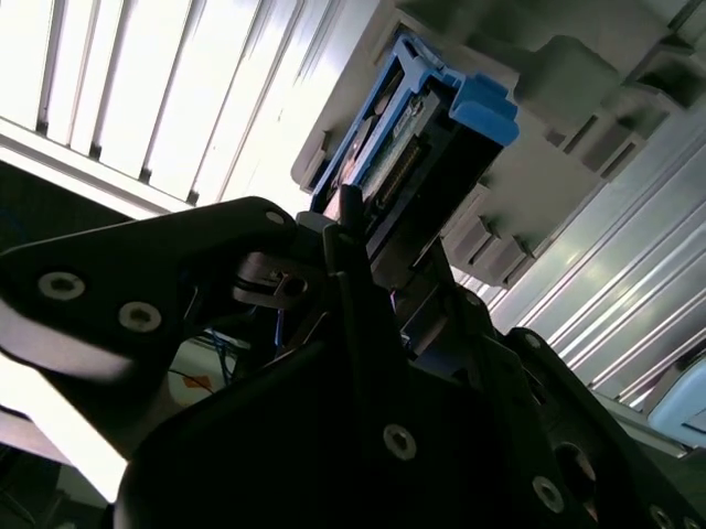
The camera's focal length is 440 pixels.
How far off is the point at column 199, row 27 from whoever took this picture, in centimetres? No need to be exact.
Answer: 29 cm
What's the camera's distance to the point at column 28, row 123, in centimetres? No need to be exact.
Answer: 33 cm
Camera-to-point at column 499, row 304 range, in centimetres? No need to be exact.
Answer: 40 cm
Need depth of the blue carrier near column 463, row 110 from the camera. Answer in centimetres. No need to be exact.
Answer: 11 cm
